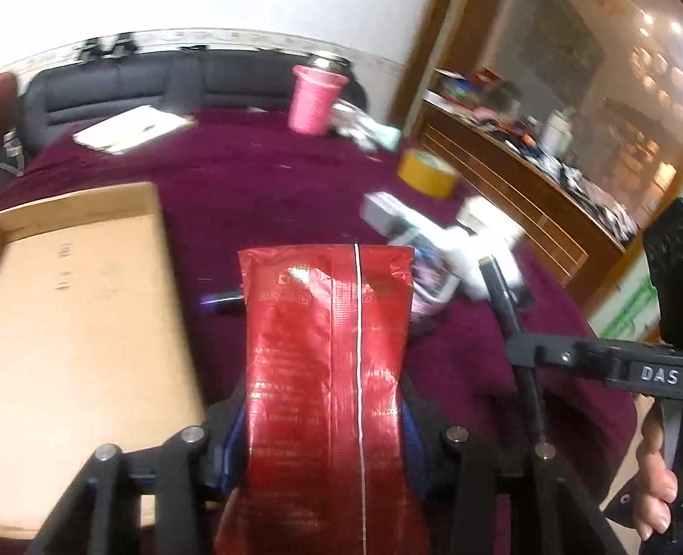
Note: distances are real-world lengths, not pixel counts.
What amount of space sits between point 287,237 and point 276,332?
0.231 metres

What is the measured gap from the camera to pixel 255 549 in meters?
0.063

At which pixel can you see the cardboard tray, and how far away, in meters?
[76, 197], 0.216 meters

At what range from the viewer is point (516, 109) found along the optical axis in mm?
1111

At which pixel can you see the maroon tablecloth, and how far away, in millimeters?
(235, 157), 435 millimeters

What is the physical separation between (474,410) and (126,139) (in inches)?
24.60

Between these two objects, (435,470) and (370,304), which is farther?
(370,304)

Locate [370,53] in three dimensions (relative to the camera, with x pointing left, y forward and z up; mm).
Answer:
(-197, 1520, 1391)

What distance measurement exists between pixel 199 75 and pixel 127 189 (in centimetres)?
125.4

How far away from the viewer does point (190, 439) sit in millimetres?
68

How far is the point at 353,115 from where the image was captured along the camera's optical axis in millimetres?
609

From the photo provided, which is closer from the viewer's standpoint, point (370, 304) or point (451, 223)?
point (370, 304)

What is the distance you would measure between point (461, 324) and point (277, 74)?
151.2 centimetres

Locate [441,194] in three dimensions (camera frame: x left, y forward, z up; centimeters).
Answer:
(-18.6, 53.3, 15.5)

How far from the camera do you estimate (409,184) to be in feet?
1.769

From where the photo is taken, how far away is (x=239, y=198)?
1.155 ft

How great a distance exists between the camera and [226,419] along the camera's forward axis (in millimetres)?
81

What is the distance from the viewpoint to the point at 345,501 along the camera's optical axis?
7.6cm

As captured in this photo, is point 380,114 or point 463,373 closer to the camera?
point 463,373
